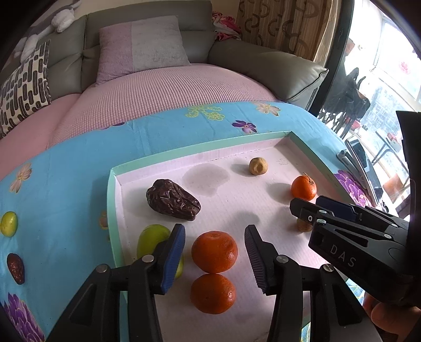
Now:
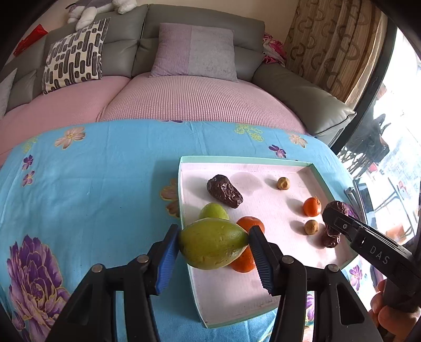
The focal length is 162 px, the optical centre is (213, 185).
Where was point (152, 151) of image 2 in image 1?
[89, 169]
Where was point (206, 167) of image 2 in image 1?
[147, 173]
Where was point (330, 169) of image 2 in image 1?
[314, 134]
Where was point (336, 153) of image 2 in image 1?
[315, 116]
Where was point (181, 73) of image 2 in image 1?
[127, 71]
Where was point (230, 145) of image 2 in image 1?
[180, 134]
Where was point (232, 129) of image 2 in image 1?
[183, 114]
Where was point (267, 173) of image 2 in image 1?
[233, 158]
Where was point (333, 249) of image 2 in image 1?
hidden
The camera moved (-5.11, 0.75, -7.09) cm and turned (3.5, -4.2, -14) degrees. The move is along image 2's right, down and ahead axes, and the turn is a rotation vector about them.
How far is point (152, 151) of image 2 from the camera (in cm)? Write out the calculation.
Same point in image 1: (89, 169)
Lens distortion: too large to triangulate
Depth ≈ 27.6 cm
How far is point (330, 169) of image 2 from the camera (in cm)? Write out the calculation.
Same point in image 1: (314, 134)
Lens distortion: too large to triangulate
Depth ≈ 38.5 cm
